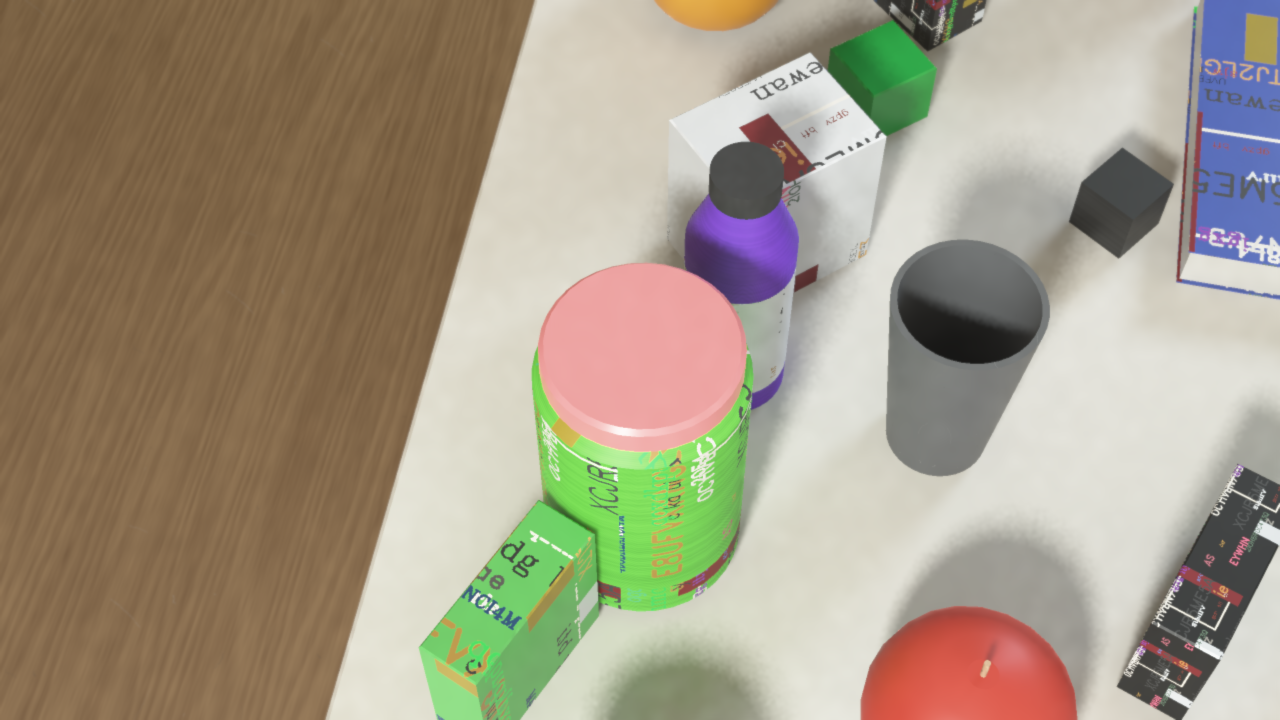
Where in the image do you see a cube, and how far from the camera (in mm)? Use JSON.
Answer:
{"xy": [885, 76], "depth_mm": 897}

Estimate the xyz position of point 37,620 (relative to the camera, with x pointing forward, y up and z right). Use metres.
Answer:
(1.582, -0.228, -0.527)

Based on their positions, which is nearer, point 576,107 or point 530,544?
point 530,544

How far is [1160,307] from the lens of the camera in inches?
34.13

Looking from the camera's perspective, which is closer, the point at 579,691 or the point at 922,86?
the point at 579,691

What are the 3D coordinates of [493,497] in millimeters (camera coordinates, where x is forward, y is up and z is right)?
(811, -62, -66)

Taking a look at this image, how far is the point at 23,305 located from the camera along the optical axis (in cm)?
176.6

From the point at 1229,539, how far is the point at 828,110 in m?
0.255

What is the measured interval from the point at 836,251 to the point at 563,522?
0.738 ft

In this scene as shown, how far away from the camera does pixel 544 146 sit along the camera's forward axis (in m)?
0.922

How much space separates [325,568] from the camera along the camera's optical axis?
5.279 feet

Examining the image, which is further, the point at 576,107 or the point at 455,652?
the point at 576,107

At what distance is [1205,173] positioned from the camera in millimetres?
879

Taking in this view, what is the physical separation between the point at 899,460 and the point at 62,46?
1405 mm

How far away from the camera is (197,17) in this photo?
1.974 m

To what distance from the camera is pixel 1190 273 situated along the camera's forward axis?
870 millimetres

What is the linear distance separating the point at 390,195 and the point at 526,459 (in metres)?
1.058

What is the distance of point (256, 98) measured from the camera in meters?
1.910
